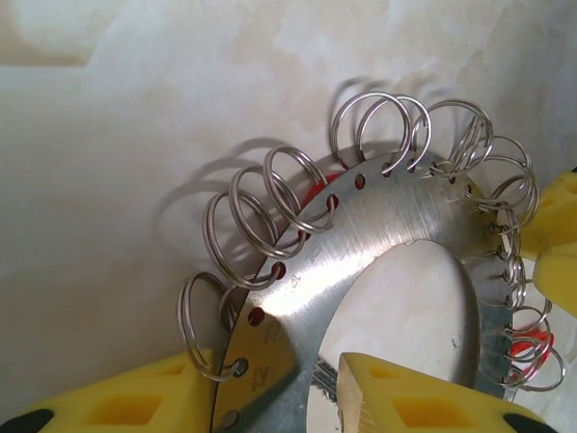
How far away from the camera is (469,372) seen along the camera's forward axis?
164mm

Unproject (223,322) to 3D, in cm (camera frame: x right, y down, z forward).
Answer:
(-1.5, 2.5, 9.5)

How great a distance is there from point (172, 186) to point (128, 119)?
0.016 metres

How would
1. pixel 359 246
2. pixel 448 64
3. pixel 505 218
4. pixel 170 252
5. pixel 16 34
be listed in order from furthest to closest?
1. pixel 505 218
2. pixel 448 64
3. pixel 359 246
4. pixel 170 252
5. pixel 16 34

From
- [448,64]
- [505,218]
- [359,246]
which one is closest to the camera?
[359,246]

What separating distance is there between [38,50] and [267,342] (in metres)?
0.076

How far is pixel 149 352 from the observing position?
0.086 meters

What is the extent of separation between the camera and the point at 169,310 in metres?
0.088

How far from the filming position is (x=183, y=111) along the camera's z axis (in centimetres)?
8.5

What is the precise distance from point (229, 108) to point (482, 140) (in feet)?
0.350

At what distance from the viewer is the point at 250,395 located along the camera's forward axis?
0.094 metres

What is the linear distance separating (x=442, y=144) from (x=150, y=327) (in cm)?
10.9

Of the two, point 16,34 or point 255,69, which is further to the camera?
point 255,69

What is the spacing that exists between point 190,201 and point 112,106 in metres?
0.025

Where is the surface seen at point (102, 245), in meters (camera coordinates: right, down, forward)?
(-0.036, 0.006, 0.078)

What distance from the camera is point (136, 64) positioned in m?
0.079

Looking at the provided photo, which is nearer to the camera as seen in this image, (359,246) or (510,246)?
(359,246)

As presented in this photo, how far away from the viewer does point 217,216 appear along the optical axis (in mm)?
92

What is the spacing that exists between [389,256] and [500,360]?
0.273 ft

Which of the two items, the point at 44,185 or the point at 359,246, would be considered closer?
the point at 44,185

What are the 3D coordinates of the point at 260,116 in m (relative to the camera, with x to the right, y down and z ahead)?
(-0.007, -0.023, 0.097)

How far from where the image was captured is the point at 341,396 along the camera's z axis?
90mm

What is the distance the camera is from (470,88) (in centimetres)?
14.6
